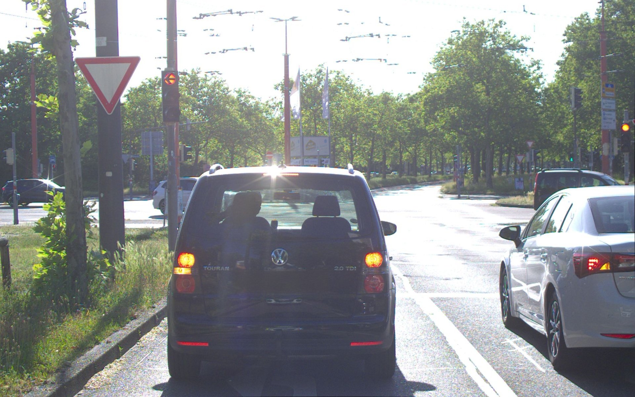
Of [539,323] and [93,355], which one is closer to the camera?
[93,355]

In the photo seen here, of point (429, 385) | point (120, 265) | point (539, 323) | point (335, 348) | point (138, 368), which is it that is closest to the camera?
point (335, 348)

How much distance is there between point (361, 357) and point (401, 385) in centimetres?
66

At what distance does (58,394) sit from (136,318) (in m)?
3.79

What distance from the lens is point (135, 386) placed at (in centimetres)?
852

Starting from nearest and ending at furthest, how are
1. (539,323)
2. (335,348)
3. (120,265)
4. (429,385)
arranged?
1. (335,348)
2. (429,385)
3. (539,323)
4. (120,265)

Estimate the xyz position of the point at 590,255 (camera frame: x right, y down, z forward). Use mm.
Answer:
(2043, 449, 8428)

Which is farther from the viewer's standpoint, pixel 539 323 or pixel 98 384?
pixel 539 323

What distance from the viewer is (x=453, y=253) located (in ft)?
80.3

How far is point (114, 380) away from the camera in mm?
8598

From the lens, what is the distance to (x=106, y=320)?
10.9 meters

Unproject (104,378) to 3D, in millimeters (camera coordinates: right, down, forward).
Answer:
(-1586, 1377, 8528)

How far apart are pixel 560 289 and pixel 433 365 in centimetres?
121

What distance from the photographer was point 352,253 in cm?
801

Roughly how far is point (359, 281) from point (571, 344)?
186 cm

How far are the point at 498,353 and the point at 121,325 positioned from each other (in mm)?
3536

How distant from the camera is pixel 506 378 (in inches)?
344

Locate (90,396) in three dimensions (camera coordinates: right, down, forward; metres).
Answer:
(-1.59, 1.42, 8.00)

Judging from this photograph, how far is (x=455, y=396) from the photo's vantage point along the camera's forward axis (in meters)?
8.11

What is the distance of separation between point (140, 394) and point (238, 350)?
833 mm

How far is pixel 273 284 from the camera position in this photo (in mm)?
8068

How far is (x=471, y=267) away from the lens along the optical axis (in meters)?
20.2

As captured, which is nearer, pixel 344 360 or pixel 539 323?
pixel 344 360
